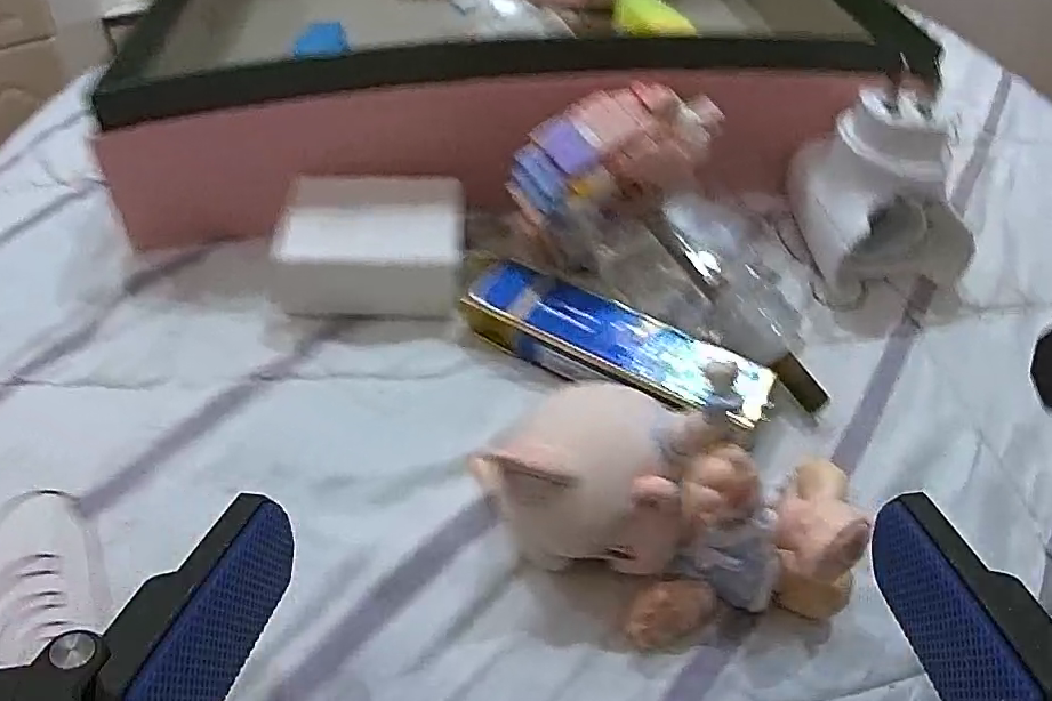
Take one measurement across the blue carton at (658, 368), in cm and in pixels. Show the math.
Physical size ≈ 8.1 cm
Edges: (467, 289), (767, 413)
Size in pixels = √((767 - 467)² + (413 - 289)²) = 325 px
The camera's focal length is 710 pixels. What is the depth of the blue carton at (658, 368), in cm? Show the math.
Depth = focal length × physical size / size in pixels = 710 × 8.1 / 325 = 17.7 cm
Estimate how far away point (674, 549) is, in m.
0.128
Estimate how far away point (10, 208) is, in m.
0.205
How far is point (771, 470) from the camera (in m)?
0.160
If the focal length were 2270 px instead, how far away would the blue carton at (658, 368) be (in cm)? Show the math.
Depth = focal length × physical size / size in pixels = 2270 × 8.1 / 325 = 56.6 cm
